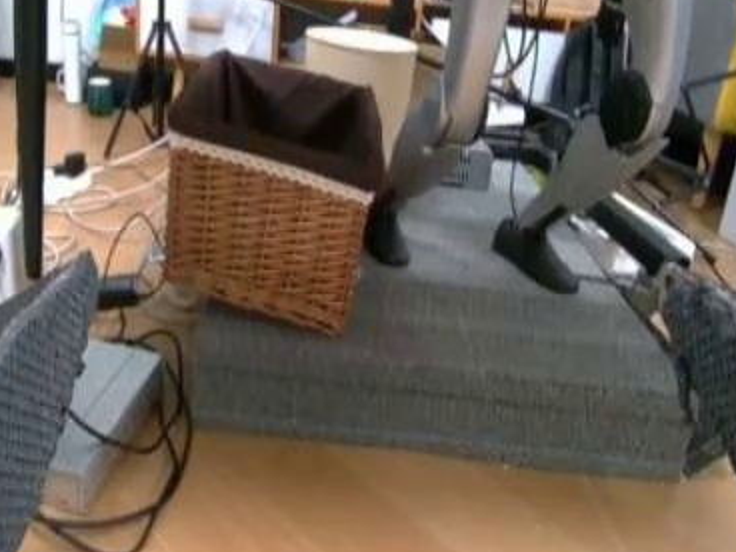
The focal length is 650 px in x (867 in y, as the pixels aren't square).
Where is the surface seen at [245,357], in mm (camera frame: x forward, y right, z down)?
(931, -180, 89)

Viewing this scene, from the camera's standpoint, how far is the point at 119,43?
7.146ft

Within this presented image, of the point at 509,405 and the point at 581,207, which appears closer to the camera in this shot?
the point at 509,405

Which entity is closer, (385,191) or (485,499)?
(485,499)

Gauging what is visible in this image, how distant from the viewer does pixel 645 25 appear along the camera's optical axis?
3.367 ft

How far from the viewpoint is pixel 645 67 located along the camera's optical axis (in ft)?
3.39

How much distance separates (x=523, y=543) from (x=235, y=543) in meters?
0.38

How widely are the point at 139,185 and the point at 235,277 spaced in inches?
34.09

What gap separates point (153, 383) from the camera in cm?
96.5

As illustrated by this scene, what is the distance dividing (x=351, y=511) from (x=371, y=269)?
399 millimetres

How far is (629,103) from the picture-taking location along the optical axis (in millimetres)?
1048

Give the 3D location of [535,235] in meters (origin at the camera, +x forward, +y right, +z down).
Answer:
(1.272, 0.318, -0.059)

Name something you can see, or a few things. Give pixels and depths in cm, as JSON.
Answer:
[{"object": "wicker basket", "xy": [271, 213], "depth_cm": 92.4}, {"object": "grey mat", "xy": [473, 361], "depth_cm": 99.0}]

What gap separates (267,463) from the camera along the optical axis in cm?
91.9

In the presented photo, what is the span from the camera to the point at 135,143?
6.404 feet

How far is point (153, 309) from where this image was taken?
1.21 m

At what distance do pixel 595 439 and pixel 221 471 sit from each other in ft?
1.82

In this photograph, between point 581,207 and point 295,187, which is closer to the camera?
point 295,187
